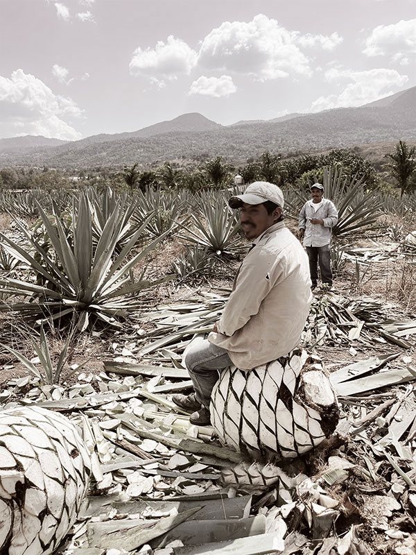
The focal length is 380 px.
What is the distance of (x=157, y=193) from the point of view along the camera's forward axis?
1099 cm

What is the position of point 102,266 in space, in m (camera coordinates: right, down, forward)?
(-1.06, -0.11, 3.85)

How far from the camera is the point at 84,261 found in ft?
12.8

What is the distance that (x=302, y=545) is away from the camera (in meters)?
1.42

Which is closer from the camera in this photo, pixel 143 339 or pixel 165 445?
pixel 165 445

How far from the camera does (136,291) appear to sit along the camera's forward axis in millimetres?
4551

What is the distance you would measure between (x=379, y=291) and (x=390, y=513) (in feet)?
11.6

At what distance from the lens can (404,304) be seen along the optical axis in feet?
13.7

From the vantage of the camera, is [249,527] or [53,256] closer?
[249,527]

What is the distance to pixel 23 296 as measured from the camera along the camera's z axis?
15.0 feet

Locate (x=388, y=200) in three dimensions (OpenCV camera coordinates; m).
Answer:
(6.35, -2.72, 13.46)

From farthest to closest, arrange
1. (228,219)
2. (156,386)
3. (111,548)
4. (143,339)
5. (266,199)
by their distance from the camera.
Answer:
(228,219) → (143,339) → (156,386) → (266,199) → (111,548)

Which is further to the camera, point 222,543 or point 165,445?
point 165,445

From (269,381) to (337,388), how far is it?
3.06ft

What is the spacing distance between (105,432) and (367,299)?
3.26m

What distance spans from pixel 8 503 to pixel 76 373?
5.43 feet

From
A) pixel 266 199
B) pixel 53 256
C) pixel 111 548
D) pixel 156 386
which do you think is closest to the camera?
pixel 111 548

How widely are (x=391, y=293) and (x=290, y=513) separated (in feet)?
11.7

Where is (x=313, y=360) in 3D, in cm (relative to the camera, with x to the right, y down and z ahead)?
(56, 44, 202)

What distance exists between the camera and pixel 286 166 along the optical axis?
43062mm

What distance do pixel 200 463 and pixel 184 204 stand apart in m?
9.39

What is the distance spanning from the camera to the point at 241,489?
5.88ft

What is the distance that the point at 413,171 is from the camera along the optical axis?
26641 millimetres
